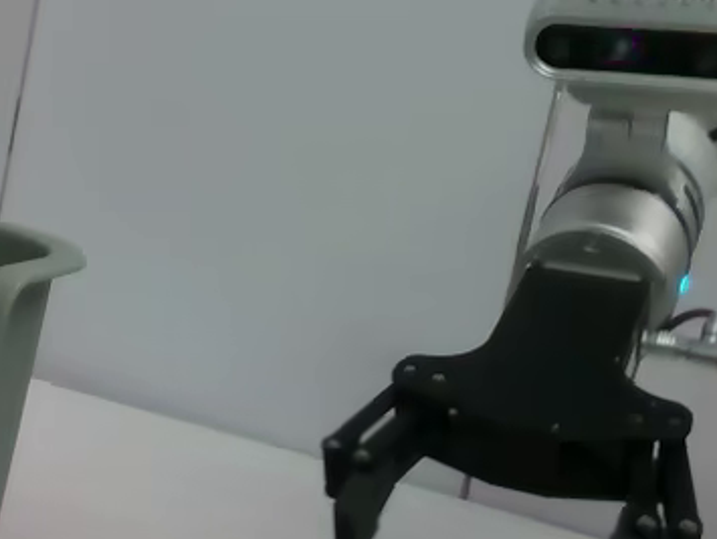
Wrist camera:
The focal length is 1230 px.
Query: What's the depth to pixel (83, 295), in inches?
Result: 35.5
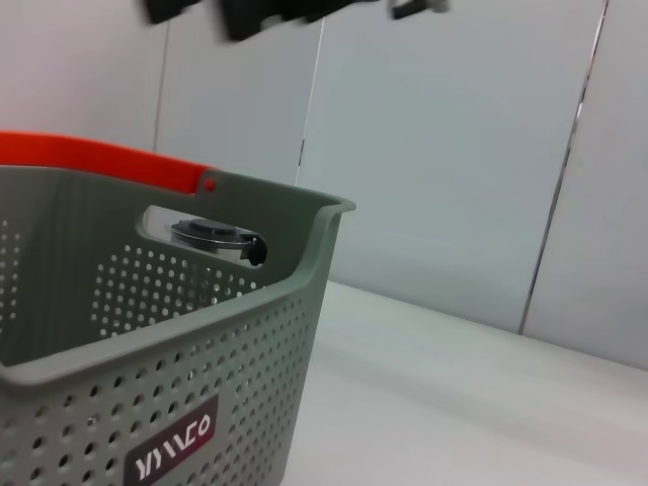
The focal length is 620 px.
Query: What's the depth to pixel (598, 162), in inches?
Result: 31.9
